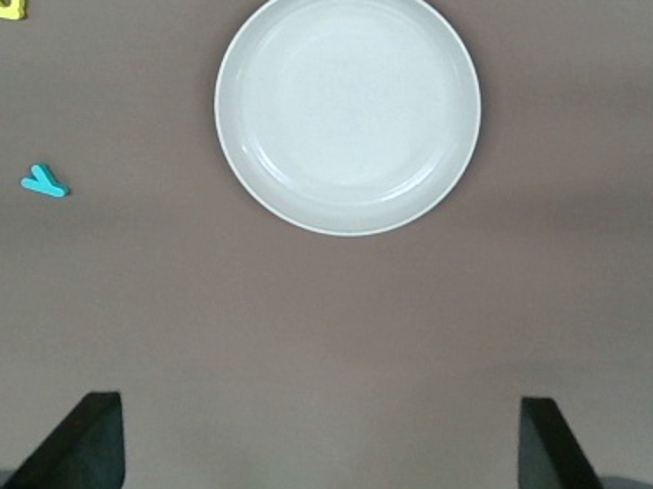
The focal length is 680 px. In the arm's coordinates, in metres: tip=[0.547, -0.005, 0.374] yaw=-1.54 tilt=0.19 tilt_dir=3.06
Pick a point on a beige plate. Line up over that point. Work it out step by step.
Beige plate: pixel (349, 103)
Spot straight below the gripper: (362, 99)
Gap right in the picture ≈ -0.010 m
Gap up in the picture ≈ -0.003 m
Picture right, in the arm's axes = (cos(yaw), sin(yaw)) = (cos(-1.54), sin(-1.54)) = (0.031, -1.000)
Picture up, in the arm's axes = (-sin(yaw), cos(yaw)) = (1.000, 0.031)
Move = gap right × picture right + gap up × picture up = -0.010 × (0.031, -1.000) + (-0.003) × (1.000, 0.031) = (-0.003, 0.010) m
Goal = tip + move = (0.547, -0.005) + (-0.003, 0.010) = (0.544, 0.005) m
Length of the move = √((-0.003)² + 0.010²) = 0.010 m
Lined up before moving (within 0.02 m)? 0.010 < 0.02, so yes
